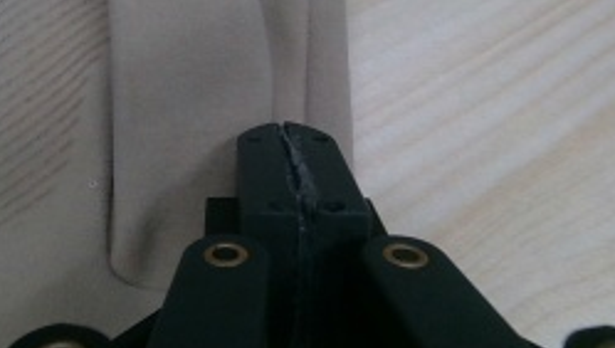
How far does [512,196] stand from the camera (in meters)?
0.12

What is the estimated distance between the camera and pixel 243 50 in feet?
0.35

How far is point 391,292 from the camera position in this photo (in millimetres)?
68

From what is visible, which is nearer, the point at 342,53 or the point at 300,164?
the point at 300,164

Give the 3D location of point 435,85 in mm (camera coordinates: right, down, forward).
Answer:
(30, -21, 131)

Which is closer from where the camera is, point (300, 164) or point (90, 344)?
point (90, 344)

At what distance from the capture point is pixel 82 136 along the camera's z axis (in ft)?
0.33

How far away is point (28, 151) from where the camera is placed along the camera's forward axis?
9.6 centimetres

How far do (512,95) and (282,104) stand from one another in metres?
0.06

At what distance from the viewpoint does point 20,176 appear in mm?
94

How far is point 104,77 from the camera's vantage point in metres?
0.11

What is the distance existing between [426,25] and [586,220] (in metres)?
0.06

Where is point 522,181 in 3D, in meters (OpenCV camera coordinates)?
(0.046, 0.001, 0.125)

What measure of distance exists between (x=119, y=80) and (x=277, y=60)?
0.107 ft

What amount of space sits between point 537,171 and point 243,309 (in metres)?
0.09

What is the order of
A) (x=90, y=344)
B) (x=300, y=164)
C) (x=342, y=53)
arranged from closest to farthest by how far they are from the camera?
1. (x=90, y=344)
2. (x=300, y=164)
3. (x=342, y=53)

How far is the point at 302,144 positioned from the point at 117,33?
0.05 meters

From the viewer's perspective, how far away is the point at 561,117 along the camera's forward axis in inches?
5.18

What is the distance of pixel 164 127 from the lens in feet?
0.33

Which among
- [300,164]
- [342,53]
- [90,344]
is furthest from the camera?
[342,53]

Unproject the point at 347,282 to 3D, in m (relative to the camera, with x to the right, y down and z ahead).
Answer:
(0.005, 0.015, 0.079)

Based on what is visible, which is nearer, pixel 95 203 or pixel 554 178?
pixel 95 203

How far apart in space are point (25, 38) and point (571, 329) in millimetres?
127
